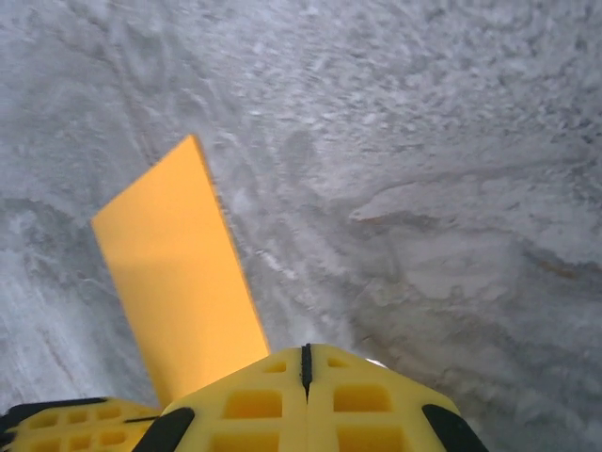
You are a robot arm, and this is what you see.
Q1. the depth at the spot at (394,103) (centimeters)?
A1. 8.2 cm

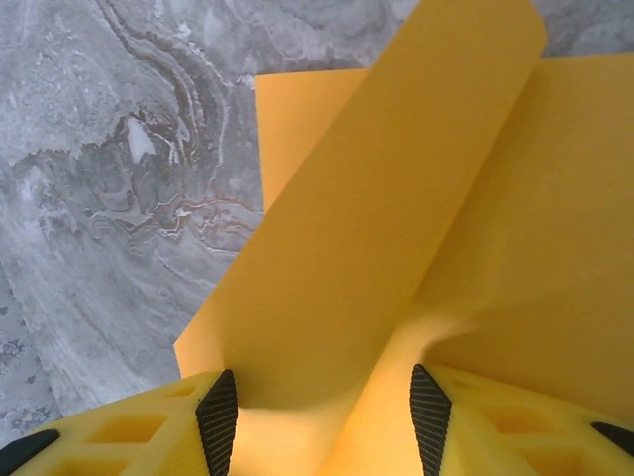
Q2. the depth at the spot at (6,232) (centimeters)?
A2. 43.3 cm

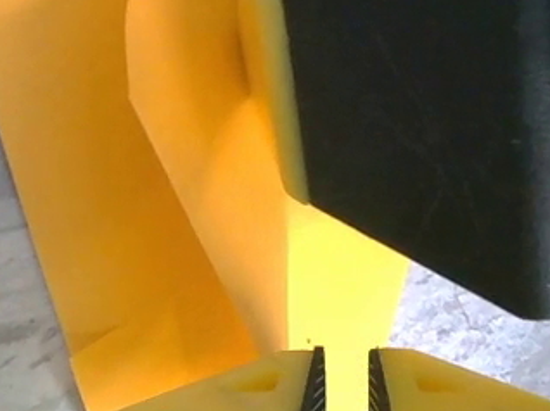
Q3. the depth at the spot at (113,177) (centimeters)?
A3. 11.7 cm

